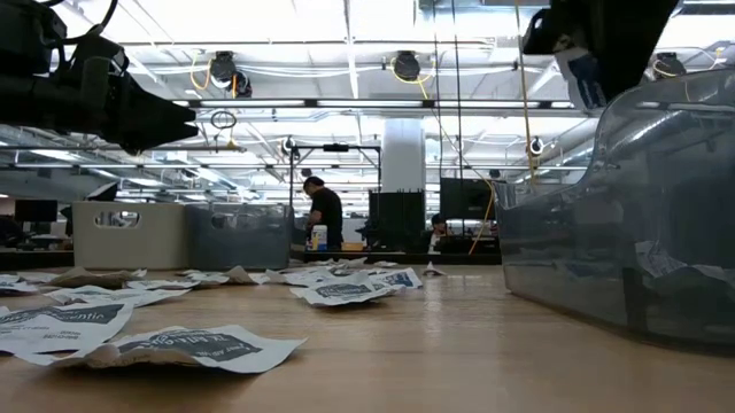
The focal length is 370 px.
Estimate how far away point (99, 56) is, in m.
0.356
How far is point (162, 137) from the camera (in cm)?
48.5
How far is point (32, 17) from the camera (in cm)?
40.0
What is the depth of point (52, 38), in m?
0.422
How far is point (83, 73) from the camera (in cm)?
35.0
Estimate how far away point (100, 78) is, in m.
0.355
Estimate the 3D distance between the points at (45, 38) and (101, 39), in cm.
5.7
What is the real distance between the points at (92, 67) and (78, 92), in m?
0.028
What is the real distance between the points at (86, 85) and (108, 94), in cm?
1.8
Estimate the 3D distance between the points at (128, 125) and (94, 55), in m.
0.071
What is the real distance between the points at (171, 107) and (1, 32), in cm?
17.3
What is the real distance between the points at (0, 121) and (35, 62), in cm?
7.4
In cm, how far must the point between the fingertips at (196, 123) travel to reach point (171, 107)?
4.8
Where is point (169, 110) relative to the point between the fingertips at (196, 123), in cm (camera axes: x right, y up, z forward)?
-0.9, 0.3, -4.8
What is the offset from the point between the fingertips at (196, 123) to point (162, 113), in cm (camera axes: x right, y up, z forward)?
-1.4, 0.0, -5.2
